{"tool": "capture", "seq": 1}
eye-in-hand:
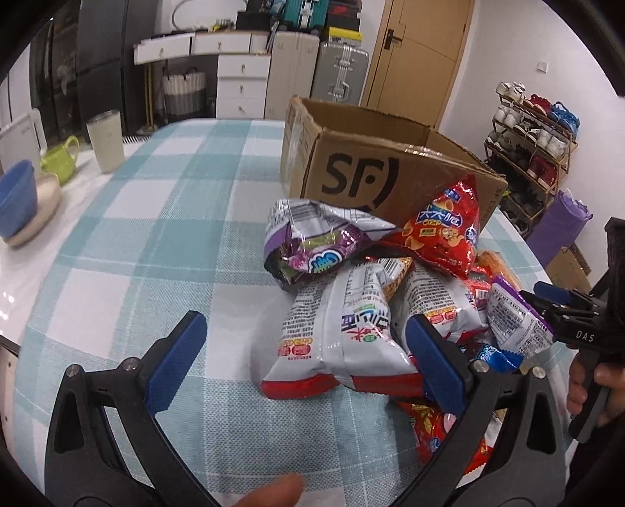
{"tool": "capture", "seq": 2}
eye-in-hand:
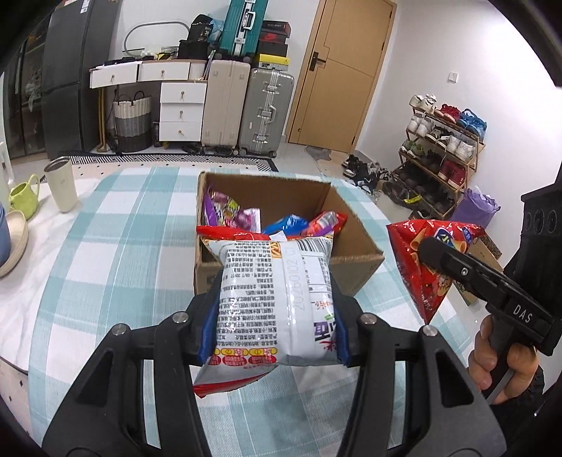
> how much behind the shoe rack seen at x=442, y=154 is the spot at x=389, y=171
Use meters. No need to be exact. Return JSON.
{"value_m": 1.10}
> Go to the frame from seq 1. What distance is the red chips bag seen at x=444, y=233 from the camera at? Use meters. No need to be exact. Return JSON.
{"value_m": 0.19}
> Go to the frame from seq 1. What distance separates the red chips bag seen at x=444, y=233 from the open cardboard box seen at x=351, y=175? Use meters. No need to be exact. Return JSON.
{"value_m": 0.10}
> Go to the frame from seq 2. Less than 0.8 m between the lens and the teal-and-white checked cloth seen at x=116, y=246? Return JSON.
{"value": true}
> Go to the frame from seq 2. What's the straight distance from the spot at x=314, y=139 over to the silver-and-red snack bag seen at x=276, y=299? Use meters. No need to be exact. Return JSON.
{"value_m": 3.52}
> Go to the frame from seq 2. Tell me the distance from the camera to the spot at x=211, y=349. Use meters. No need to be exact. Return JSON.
{"value_m": 0.07}
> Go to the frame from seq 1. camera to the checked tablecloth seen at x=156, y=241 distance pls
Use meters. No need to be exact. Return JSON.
{"value_m": 0.23}
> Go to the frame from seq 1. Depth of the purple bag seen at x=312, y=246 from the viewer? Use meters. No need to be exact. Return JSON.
{"value_m": 0.16}
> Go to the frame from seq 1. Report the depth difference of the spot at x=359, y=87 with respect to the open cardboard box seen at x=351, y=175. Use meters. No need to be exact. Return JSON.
{"value_m": 1.72}
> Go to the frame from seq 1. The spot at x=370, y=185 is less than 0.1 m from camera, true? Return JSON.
{"value": false}
